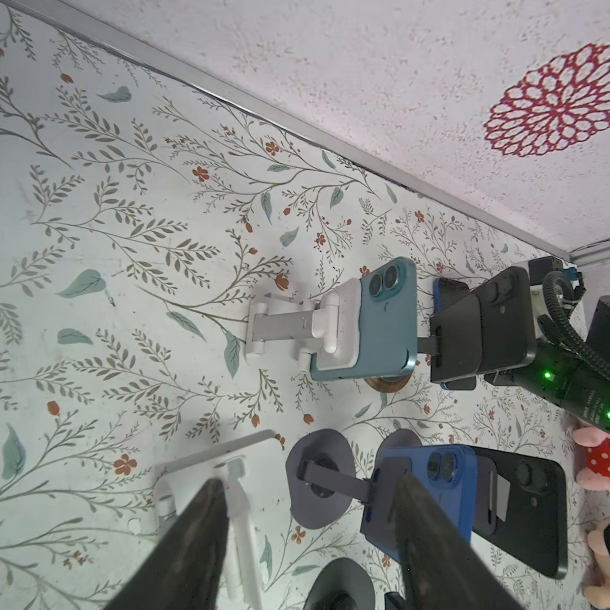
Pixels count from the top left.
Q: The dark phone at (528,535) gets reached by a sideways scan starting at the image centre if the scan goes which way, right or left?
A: Right
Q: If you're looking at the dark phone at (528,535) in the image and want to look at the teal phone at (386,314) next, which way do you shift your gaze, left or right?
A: Left
